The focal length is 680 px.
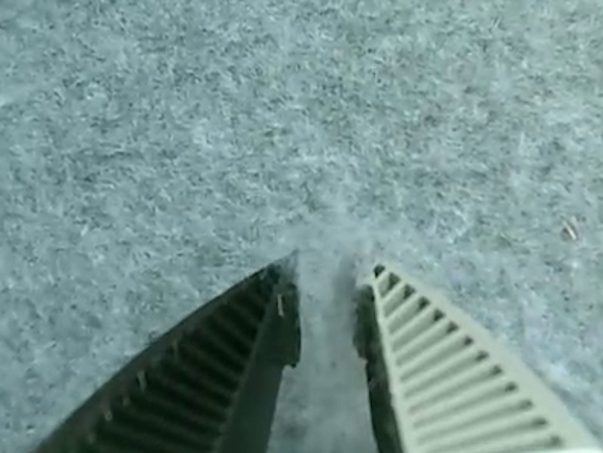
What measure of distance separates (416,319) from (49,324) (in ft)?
0.30

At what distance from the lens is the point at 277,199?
0.508ft

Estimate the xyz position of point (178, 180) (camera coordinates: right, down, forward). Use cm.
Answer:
(-2.8, -1.1, 15.8)

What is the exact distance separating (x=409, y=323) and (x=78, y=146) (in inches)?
3.60

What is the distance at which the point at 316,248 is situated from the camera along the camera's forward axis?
154 millimetres

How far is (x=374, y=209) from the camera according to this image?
0.15m

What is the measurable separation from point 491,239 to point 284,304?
5.1 centimetres

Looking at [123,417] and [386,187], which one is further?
[386,187]

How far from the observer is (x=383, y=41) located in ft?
0.50

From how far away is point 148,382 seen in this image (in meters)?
0.10

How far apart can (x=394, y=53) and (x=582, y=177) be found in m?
0.05

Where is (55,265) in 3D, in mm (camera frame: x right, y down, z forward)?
(-57, 9, 162)

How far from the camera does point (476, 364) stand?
0.320ft

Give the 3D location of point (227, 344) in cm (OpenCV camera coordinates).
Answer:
(-1.2, 1.9, 11.3)

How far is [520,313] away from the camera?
0.492 ft

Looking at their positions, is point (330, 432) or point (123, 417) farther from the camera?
point (330, 432)

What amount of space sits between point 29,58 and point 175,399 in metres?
0.10

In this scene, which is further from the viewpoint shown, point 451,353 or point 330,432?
point 330,432

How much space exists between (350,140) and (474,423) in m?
0.08

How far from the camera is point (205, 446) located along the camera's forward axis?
91 millimetres

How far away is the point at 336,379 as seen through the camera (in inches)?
6.06
